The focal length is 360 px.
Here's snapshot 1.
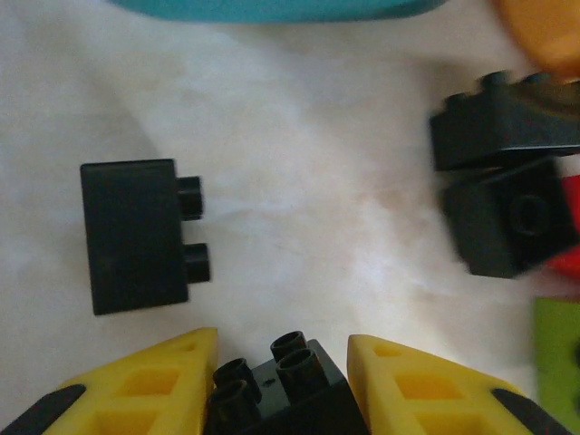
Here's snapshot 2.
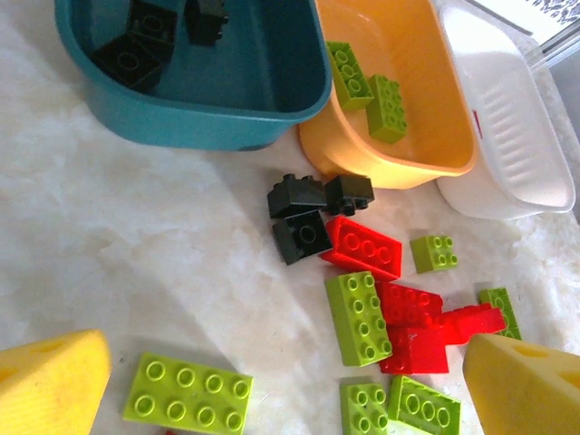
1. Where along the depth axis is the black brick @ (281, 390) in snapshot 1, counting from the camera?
0.078 metres
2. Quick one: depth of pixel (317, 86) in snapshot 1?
0.120 metres
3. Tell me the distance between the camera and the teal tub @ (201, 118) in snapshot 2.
0.198 metres
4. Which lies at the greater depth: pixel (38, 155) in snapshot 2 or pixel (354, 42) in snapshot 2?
pixel (354, 42) in snapshot 2
